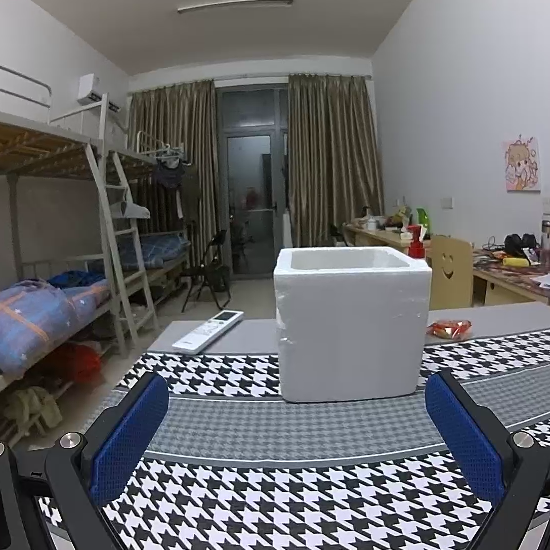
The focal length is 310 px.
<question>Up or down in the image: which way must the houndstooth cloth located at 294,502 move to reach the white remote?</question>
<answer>Up.</answer>
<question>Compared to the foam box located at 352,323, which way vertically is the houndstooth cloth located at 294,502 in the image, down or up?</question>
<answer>Down.</answer>
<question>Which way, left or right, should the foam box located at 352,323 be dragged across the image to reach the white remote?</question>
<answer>Left.</answer>
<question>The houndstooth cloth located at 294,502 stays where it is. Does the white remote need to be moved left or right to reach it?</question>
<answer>Right.</answer>
